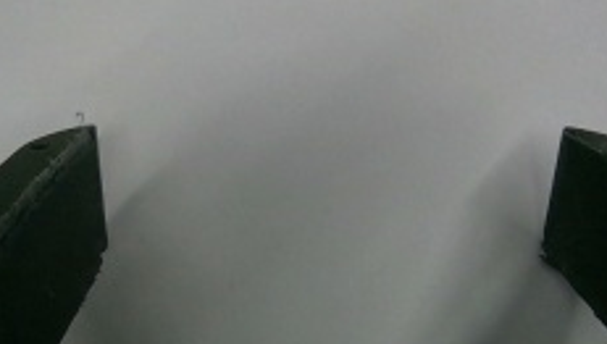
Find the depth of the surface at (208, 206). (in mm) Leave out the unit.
115

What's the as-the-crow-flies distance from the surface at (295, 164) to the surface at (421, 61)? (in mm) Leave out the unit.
38

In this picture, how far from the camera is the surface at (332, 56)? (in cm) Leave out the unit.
13

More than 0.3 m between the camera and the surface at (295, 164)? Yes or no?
No

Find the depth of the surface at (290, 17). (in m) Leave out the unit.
0.13

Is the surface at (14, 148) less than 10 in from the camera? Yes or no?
Yes

